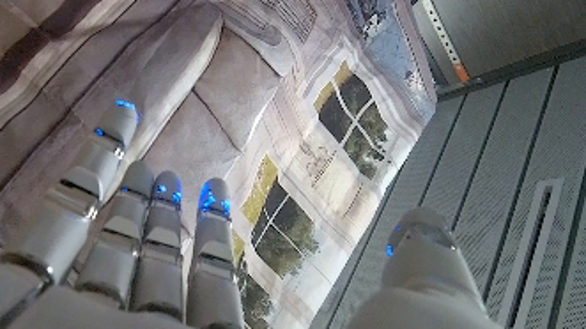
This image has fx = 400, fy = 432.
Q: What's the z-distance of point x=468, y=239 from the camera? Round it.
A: 70 inches
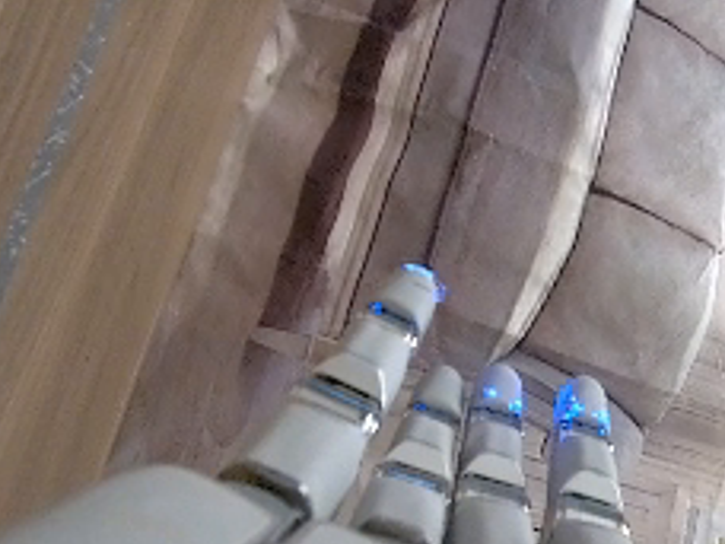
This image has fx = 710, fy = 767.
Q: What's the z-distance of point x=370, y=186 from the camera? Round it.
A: 26 inches
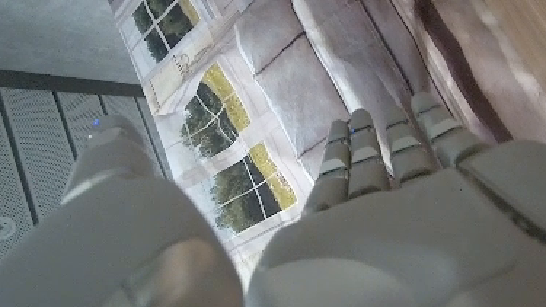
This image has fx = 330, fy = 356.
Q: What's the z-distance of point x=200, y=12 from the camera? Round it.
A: 34 inches
